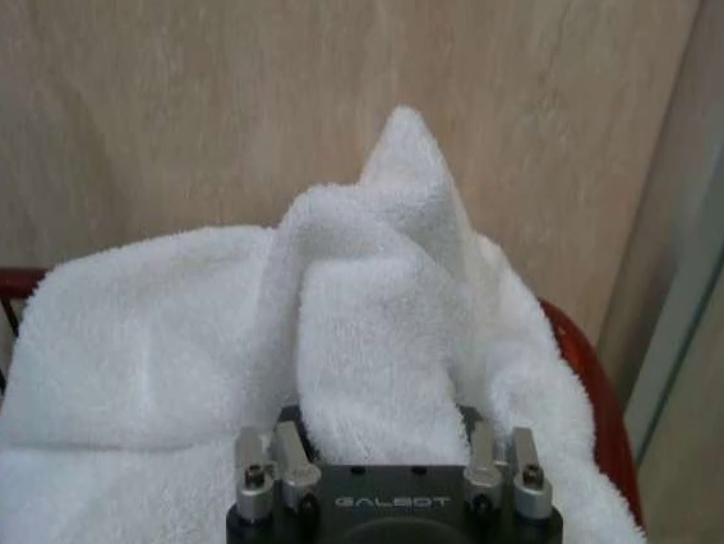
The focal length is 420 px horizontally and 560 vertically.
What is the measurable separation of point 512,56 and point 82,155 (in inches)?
10.05

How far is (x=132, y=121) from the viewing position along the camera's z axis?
9.42 inches

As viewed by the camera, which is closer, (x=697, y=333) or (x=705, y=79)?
(x=705, y=79)

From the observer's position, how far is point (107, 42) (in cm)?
22.3

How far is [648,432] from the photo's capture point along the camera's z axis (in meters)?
0.302

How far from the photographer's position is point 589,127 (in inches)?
9.87

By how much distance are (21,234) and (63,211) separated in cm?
3.3

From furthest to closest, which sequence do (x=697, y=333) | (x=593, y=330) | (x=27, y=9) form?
(x=593, y=330) → (x=697, y=333) → (x=27, y=9)

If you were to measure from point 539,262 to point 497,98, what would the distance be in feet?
0.305

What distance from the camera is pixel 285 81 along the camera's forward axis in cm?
23.4

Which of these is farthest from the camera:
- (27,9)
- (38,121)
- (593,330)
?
(593,330)

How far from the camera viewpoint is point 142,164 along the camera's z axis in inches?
9.82

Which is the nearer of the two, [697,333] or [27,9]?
[27,9]

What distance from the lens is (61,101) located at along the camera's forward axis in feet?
0.767

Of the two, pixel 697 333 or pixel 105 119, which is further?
pixel 697 333

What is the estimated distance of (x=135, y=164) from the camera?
24.9 cm

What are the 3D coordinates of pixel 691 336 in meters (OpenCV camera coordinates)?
(0.212, 0.031, 0.265)

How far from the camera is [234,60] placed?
0.229m

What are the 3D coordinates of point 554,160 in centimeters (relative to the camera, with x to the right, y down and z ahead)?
(12.0, -5.2, 25.8)

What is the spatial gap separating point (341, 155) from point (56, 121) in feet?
0.544

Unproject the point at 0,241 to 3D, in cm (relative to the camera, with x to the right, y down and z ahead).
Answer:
(-23.5, -1.5, 26.5)

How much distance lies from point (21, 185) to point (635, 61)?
370mm

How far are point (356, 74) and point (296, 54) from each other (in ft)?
0.112
